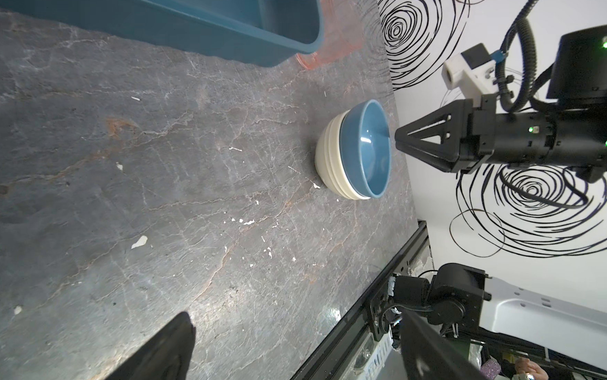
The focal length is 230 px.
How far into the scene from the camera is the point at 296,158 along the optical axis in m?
0.313

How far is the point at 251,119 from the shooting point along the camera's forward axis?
0.263 metres

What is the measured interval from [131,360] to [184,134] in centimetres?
17.6

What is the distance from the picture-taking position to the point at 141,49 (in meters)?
0.187

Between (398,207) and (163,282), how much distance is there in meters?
0.510

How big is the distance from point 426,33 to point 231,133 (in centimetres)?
63.7

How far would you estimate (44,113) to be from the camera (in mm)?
142

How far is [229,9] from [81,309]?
28.5 cm

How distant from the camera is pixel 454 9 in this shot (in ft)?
1.877

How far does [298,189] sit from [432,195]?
0.518 m

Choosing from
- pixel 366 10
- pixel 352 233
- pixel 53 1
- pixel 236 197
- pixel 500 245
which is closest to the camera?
pixel 53 1

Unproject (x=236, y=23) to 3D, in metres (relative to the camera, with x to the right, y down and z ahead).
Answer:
(-0.050, -0.115, 0.169)

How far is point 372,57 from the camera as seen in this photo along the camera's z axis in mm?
550

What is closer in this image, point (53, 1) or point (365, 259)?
point (53, 1)

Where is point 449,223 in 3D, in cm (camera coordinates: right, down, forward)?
(40.8, 8.8, 65.5)

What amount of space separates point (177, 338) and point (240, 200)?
0.167m

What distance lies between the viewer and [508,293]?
13.35 inches

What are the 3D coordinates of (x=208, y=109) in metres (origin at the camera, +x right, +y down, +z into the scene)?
(-0.093, -0.073, 0.225)

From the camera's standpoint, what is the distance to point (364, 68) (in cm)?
51.3

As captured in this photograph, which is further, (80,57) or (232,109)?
(232,109)

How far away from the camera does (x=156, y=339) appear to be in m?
0.075

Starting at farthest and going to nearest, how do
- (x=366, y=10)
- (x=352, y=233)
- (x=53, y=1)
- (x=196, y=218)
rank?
(x=366, y=10) → (x=352, y=233) → (x=196, y=218) → (x=53, y=1)

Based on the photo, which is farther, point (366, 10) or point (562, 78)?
point (366, 10)
